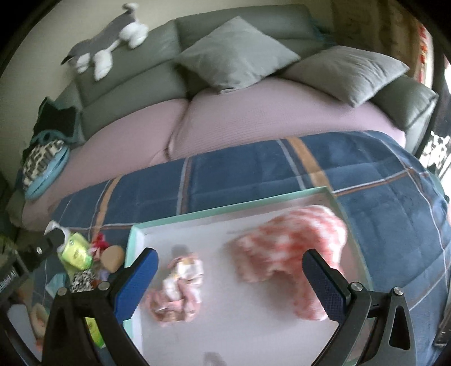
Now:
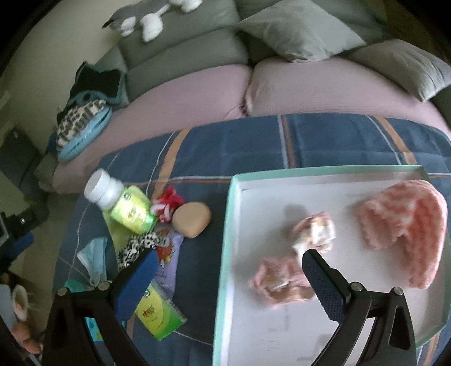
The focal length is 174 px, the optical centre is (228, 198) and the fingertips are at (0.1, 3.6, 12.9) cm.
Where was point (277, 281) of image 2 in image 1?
[158, 306]
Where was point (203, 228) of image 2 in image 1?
[119, 265]
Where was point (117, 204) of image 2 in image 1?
[65, 249]
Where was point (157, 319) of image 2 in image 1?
[96, 331]
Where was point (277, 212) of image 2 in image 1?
[166, 252]
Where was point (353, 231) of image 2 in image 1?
[228, 266]
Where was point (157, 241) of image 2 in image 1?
[92, 275]
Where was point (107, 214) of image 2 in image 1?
[60, 255]
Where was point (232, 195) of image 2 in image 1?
[131, 242]
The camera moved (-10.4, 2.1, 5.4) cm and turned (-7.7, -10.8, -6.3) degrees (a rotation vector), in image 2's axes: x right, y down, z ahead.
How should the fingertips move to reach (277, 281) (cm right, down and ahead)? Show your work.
In image 1: (158, 306)
Lens distortion: too large to triangulate
Depth: about 13.7 cm
Right of the camera: about 4.3 cm
Down from the camera: about 7.4 cm
From the fingertips = (right, down, depth) - fingertips = (4.3, 7.4, 13.7) - (0.1, 3.6, 12.9) = (4.2, 3.8, 0.8) cm
Would the fingertips close on that exact spot? no
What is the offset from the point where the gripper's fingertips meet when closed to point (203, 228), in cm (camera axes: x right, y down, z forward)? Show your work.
In image 1: (119, 265)
Lens distortion: too large to triangulate
Depth: about 20.2 cm
Right of the camera = (x - centre x) * depth / focal length = (203 - 228) * 20.2 / 174 = -2.9 cm
Down from the camera = (y - centre y) * depth / focal length = (228 - 198) * 20.2 / 174 = 3.5 cm
From the fingertips = (right, down, depth) - fingertips = (-2.9, 3.5, 20.2) - (0.1, 3.6, 12.9) = (-3.0, -0.1, 7.3) cm
Would the fingertips close on that exact spot? no
